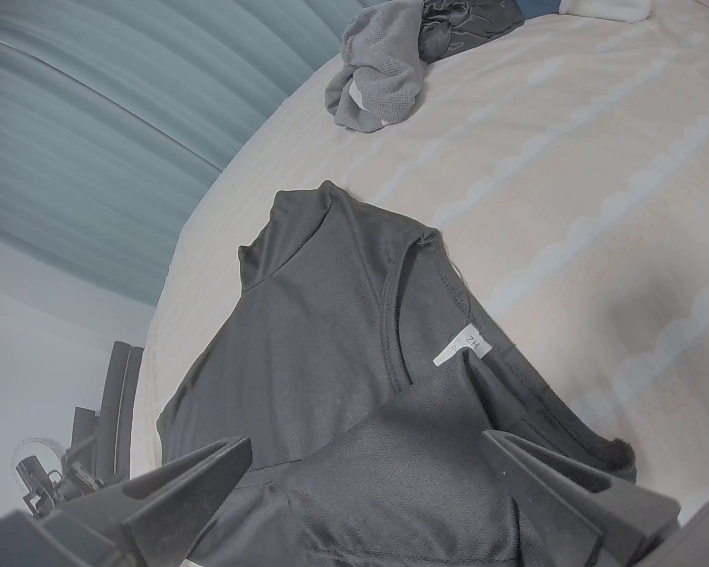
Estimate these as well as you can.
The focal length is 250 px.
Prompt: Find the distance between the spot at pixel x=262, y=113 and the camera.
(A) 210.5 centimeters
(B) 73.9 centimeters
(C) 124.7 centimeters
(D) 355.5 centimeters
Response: (C)

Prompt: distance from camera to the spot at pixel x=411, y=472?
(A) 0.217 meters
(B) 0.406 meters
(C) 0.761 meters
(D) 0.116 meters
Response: (D)

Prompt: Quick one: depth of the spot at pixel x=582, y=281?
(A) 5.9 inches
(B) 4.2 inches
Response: (B)

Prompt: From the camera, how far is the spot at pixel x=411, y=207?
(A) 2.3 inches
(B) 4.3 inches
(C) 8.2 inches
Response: (C)

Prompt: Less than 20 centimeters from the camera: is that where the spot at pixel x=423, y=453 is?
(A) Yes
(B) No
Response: (A)

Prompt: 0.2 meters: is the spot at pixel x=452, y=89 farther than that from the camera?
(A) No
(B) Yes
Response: (B)

